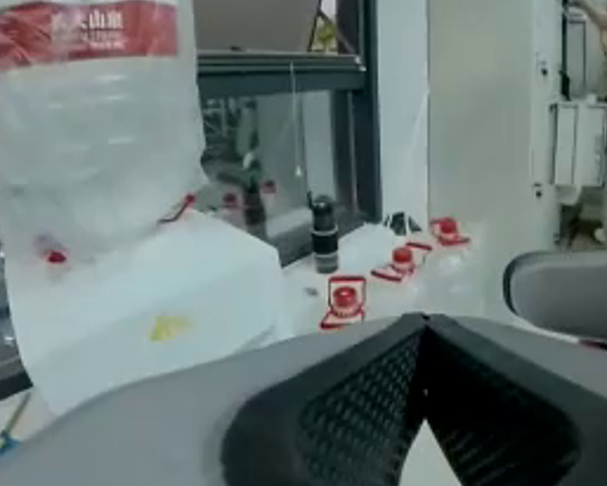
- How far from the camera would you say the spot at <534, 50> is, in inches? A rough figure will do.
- about 34 in
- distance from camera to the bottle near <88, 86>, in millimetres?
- about 312 mm
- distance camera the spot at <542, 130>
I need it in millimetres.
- about 1075 mm
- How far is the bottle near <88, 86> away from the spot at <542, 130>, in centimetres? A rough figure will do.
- about 135 cm
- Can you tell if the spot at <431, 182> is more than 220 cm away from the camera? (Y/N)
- N
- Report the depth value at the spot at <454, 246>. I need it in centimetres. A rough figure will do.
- about 118 cm
